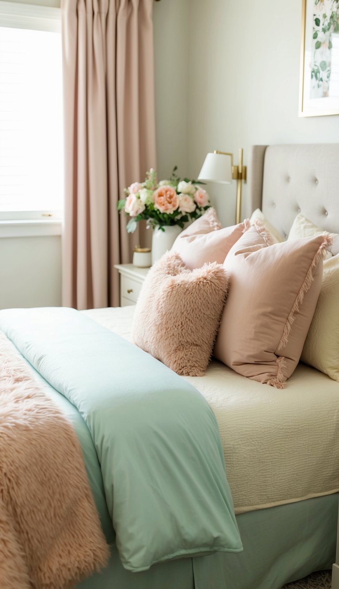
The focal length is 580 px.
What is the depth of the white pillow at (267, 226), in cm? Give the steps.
Endpoints: (253, 211), (280, 242)
Physical span: about 17.3 cm
Apparent span = sqrt((280 - 253)^2 + (242 - 211)^2) = 41 px
Distance from the camera = focal length * physical span / apparent span = 580 * 17.3 / 41 = 244.7 cm
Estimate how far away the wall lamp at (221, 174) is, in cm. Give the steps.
Endpoints: (214, 150), (238, 223)
Physical span: about 39.3 cm
Apparent span = sqrt((238 - 214)^2 + (223 - 150)^2) = 77 px
Distance from the camera = focal length * physical span / apparent span = 580 * 39.3 / 77 = 296.0 cm
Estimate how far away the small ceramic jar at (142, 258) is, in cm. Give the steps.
Endpoints: (141, 247), (141, 268)
Physical span: about 11.9 cm
Apparent span = 268 - 247 = 21 px
Distance from the camera = focal length * physical span / apparent span = 580 * 11.9 / 21 = 328.7 cm
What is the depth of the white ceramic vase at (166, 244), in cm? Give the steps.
Endpoints: (177, 225), (152, 264)
Physical span: about 26.0 cm
Apparent span = sqrt((177 - 152)^2 + (264 - 225)^2) = 46 px
Distance from the camera = focal length * physical span / apparent span = 580 * 26.0 / 46 = 327.8 cm
